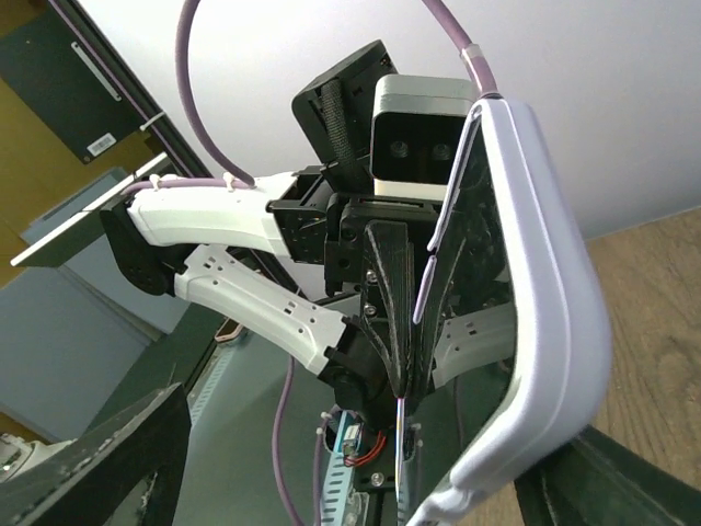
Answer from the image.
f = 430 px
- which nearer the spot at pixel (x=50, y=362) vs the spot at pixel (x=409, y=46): The spot at pixel (x=409, y=46).
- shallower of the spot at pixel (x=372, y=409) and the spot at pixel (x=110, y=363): The spot at pixel (x=372, y=409).
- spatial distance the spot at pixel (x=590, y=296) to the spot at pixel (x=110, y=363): 3.805 metres.
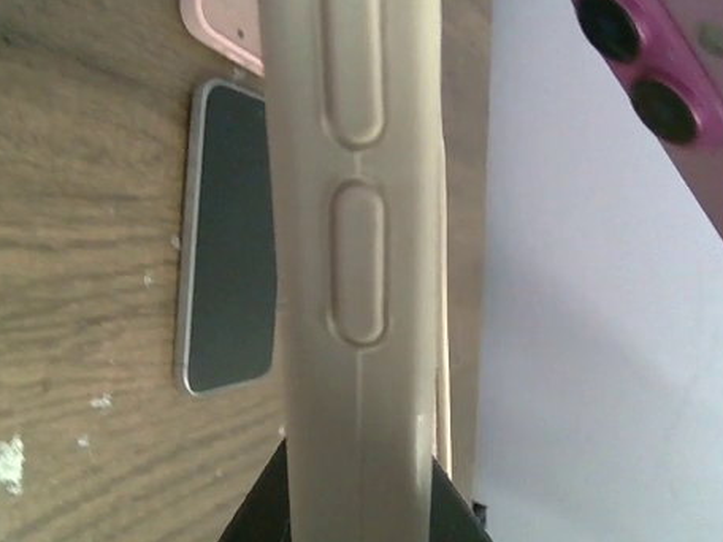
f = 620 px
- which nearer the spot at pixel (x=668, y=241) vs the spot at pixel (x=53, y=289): The spot at pixel (x=53, y=289).
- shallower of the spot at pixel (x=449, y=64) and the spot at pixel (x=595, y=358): The spot at pixel (x=449, y=64).
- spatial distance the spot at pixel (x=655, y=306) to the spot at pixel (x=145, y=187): 0.645 metres.
